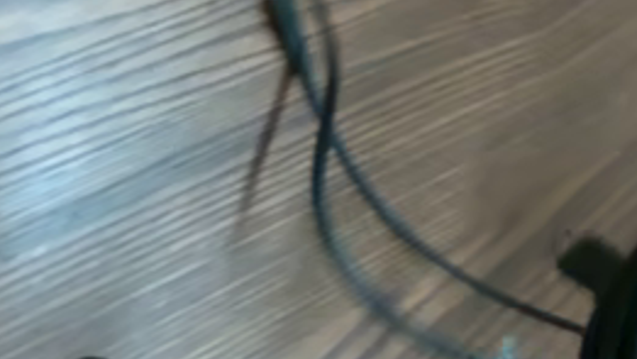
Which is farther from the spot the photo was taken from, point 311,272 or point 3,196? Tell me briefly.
Point 311,272 is the farther one.
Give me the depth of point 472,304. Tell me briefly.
Point 472,304 sits about 358 millimetres away.
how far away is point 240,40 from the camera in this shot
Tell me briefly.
Depth: 316 millimetres.
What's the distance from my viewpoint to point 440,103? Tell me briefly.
That's 355 millimetres.
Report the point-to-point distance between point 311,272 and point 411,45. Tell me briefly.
About 109 millimetres.
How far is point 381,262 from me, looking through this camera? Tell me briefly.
Estimated at 339 millimetres.
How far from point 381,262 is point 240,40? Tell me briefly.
Around 110 millimetres, point to point.
